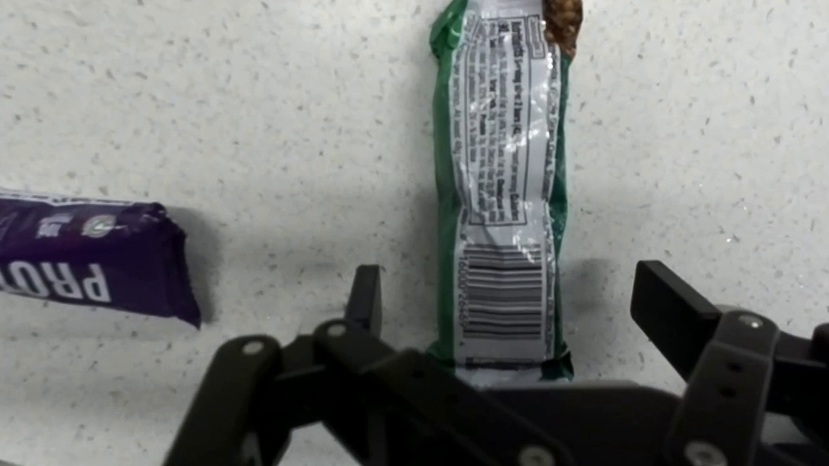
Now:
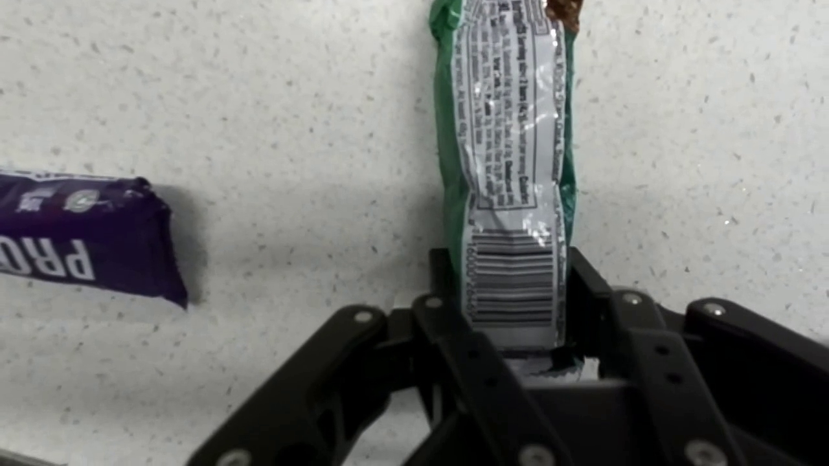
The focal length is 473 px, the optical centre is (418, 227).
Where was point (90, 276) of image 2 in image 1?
[106, 298]
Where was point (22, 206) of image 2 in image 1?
[41, 232]
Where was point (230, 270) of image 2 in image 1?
[242, 289]
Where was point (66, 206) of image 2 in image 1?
[84, 231]
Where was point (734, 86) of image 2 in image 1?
[735, 108]
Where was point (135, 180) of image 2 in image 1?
[151, 205]
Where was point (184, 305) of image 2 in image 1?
[197, 324]
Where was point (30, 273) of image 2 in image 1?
[47, 296]
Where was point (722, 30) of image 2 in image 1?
[722, 54]
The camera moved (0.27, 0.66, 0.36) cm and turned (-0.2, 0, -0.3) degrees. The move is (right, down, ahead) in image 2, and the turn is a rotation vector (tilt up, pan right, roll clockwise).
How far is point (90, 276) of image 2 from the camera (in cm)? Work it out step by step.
In image 1: (106, 298)
Lens distortion: small
Corrected for the turn = (106, 298) rotated by (0.2, 0, 0.3) degrees = (106, 295)
Shift in y = 295 - 276 = 19 px
Pixels from centre = 295 - 227 = 68 px
Depth = (focal length * move down - pixels from centre * move ahead) / shift = (473 * 0.66 - 68 * 0.36) / 19 = (312.18 - 24.48) / 19 = 287.7 / 19 = 15.1 cm
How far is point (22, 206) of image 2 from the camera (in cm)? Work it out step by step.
In image 1: (41, 232)
Lens distortion: small
Corrected for the turn = (41, 232) rotated by (0.2, 0, 0.3) degrees = (41, 228)
Shift in y = 228 - 206 = 22 px
Pixels from centre = 228 - 227 = 1 px
Depth = (focal length * move down - pixels from centre * move ahead) / shift = (473 * 0.66 - 1 * 0.36) / 22 = (312.18 - 0.36) / 22 = 311.82 / 22 = 14.2 cm
